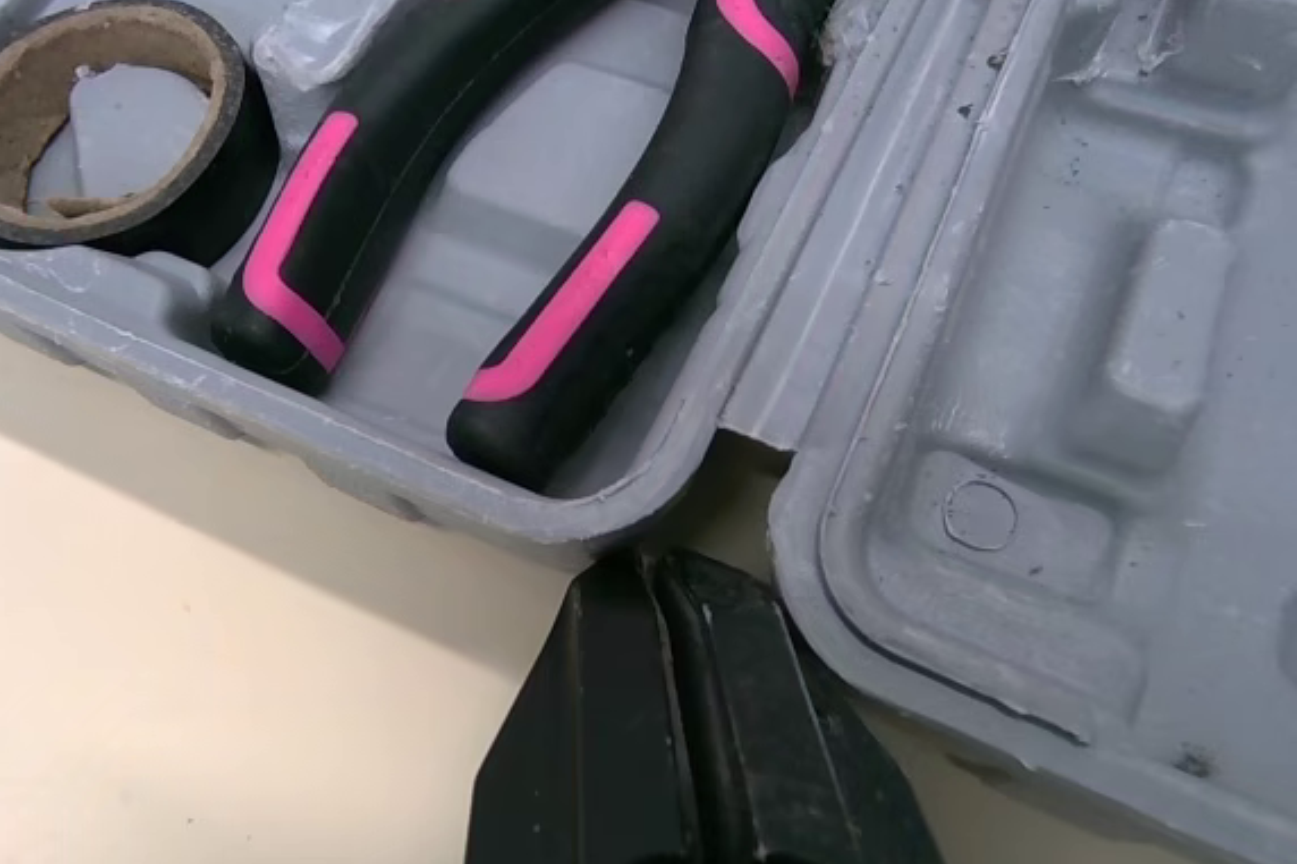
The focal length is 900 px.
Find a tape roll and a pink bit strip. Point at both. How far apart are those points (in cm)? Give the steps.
Tape roll: pixel (14, 107), depth ≈ 11.9 cm
Pink bit strip: pixel (518, 373), depth ≈ 8.6 cm
Difference in the image plane ≈ 8.1 cm
Depth difference = 11.9 - 8.6 = 3.3 cm
Total distance = sqrt(difference in the image plane^2 + depth difference^2) = sqrt(8.1^2 + 3.3^2) = 8.7 cm
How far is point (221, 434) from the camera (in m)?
0.109
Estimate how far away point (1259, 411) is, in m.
0.096
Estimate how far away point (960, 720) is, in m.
0.072
